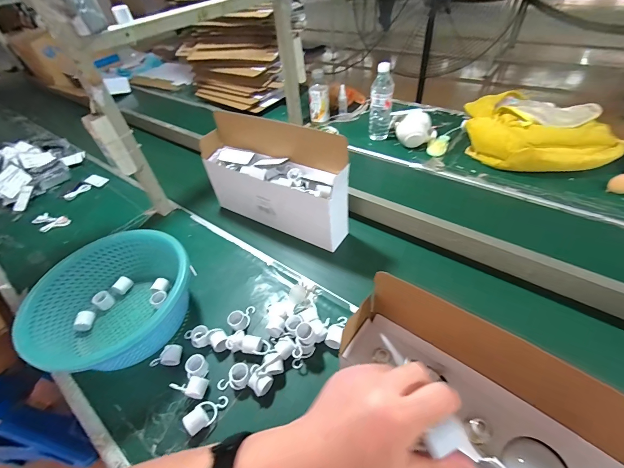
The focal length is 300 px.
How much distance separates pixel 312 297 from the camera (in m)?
0.572

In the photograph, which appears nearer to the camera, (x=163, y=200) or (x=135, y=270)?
(x=135, y=270)

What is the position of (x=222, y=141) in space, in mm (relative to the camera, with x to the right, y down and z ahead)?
(-221, -228, 742)

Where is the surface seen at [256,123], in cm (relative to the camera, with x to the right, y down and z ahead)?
(-13.2, -26.4, 71.6)

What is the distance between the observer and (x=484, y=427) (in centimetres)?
30.8

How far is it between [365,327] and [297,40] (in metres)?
0.942

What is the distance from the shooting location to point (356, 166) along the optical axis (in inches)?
39.05

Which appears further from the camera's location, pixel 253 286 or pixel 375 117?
pixel 375 117

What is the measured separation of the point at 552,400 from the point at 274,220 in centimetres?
57.5

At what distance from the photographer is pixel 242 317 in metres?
0.566

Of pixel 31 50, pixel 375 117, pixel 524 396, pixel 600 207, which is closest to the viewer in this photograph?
pixel 524 396

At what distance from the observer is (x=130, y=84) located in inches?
62.75

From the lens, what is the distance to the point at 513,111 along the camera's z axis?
0.862 meters

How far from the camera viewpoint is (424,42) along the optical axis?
1.632 meters

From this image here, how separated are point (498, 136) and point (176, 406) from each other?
951 mm

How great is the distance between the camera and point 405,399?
223 mm

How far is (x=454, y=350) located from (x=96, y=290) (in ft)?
2.209

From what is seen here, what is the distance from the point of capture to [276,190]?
26.20 inches

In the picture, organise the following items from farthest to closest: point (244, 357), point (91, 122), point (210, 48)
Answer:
1. point (210, 48)
2. point (91, 122)
3. point (244, 357)

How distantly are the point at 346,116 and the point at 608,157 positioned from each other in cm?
78.8

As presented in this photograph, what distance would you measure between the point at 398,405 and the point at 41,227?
1.048m

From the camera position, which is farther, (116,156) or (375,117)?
(375,117)

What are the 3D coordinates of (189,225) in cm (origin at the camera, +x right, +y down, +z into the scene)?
(-32.4, -2.2, 79.7)
